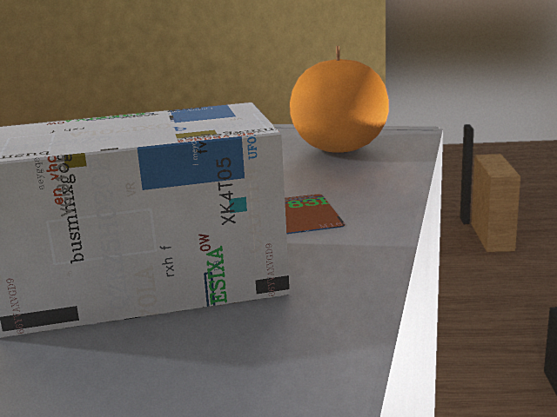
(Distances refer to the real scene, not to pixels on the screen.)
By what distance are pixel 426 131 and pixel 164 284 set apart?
32.2 centimetres

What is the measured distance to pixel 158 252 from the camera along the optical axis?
0.969ft

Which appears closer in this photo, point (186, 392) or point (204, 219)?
point (186, 392)

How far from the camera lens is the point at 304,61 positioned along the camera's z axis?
4.861 m

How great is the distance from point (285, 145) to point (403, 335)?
0.266 m

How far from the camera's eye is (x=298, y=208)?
41.5 centimetres

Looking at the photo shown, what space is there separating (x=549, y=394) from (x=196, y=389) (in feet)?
7.611

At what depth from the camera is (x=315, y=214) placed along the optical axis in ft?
1.328

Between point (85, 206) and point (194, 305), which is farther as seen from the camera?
point (194, 305)

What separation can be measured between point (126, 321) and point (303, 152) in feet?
0.832

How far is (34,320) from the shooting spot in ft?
0.963

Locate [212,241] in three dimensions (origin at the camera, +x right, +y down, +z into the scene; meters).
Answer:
(-0.027, 0.014, 0.299)

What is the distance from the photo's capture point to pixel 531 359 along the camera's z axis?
8.251ft

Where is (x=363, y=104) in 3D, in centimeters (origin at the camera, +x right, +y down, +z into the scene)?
(5.7, -7.0, 48.4)

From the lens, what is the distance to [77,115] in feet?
11.756

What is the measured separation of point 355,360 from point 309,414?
0.036 metres

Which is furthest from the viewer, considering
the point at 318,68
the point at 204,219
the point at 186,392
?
the point at 318,68

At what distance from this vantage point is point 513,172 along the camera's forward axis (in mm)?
3262

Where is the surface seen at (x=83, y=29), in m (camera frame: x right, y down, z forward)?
(-0.957, -0.881, 3.514)

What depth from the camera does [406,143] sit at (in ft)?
1.748

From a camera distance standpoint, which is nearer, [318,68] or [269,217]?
[269,217]

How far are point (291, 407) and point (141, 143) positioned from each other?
0.118m

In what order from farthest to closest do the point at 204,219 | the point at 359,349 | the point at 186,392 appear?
1. the point at 204,219
2. the point at 359,349
3. the point at 186,392
